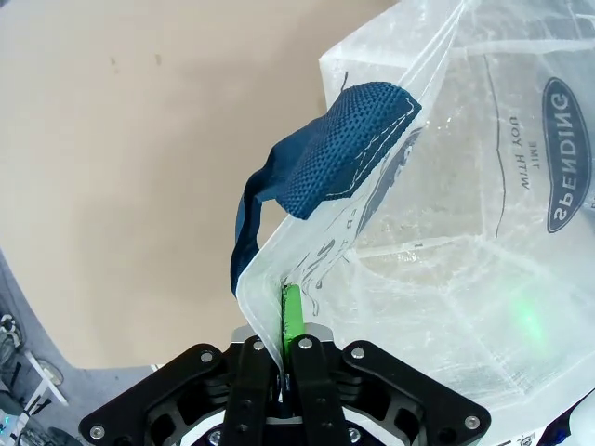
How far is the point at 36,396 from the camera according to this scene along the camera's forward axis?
59.98 inches

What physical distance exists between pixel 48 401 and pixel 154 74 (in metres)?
2.38

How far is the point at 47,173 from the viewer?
0.34 metres

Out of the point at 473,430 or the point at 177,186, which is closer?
the point at 473,430

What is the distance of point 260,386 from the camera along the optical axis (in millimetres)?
89

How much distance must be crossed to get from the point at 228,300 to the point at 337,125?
35.9 cm

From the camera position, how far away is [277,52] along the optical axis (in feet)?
1.05

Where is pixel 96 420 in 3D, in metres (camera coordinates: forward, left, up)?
(0.071, 0.058, -0.051)

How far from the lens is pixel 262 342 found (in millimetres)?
110

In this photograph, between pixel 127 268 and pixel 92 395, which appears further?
pixel 92 395

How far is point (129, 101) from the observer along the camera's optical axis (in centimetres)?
32.6

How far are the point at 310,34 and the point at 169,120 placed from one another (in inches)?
7.13

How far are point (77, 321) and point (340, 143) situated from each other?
0.51 metres

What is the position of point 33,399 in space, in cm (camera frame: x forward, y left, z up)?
(151.1, 178.9, -106.5)

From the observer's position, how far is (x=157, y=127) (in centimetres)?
34.0

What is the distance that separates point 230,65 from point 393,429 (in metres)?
0.35

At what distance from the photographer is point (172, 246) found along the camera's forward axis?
0.39 metres

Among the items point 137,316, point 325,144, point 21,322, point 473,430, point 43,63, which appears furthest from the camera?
point 21,322

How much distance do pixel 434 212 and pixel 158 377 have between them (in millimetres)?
269

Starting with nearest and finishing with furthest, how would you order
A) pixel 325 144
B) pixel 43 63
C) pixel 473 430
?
pixel 473 430
pixel 325 144
pixel 43 63

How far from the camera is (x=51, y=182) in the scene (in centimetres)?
34.9

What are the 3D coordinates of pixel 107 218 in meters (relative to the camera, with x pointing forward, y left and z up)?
(0.373, 0.247, 0.025)

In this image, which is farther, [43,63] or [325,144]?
[43,63]
